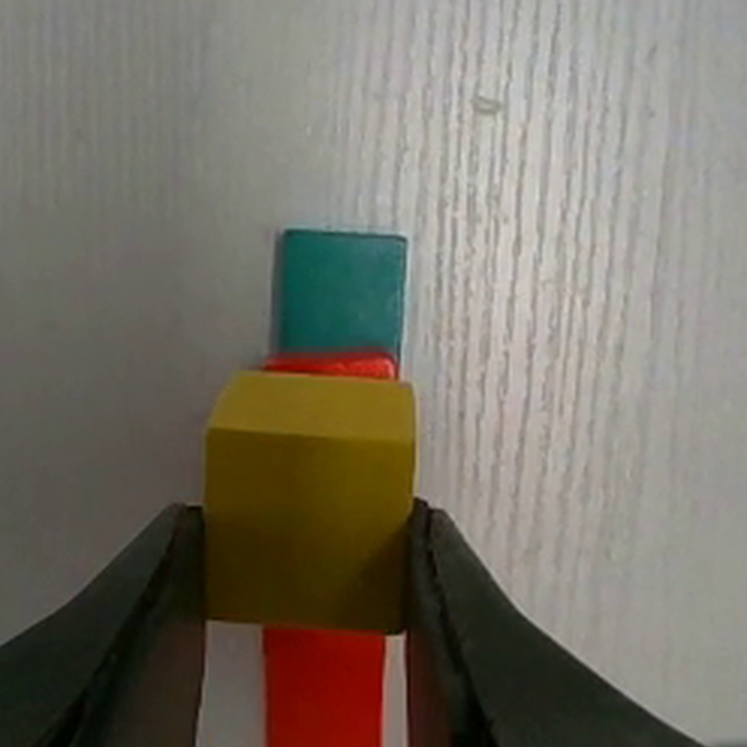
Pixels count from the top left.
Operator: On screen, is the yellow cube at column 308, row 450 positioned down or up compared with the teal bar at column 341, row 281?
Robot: down
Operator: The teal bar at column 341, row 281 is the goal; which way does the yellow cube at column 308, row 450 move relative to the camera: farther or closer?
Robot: farther
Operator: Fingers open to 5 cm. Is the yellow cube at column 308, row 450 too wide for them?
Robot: no
